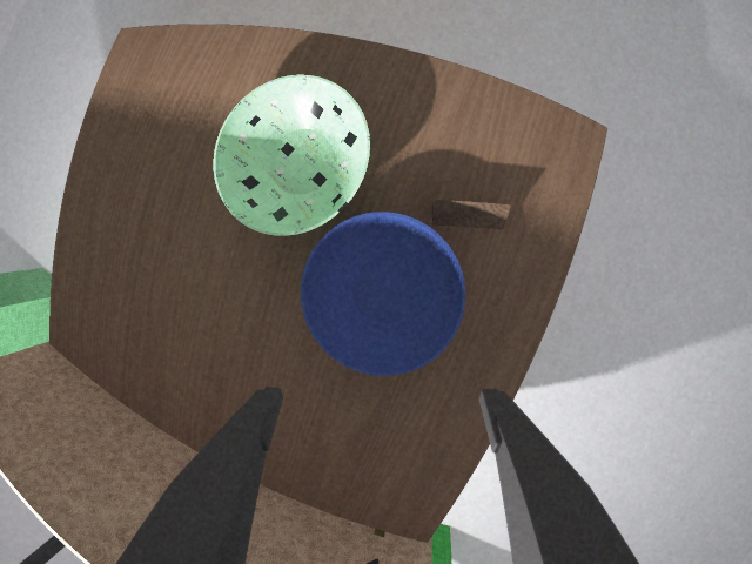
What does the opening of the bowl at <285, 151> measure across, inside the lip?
234 mm

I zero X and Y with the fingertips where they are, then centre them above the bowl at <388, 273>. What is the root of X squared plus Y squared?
40 mm

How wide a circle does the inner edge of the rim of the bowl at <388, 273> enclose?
218 mm

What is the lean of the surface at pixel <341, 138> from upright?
52 deg

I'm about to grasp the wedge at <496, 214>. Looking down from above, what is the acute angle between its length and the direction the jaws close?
2 deg

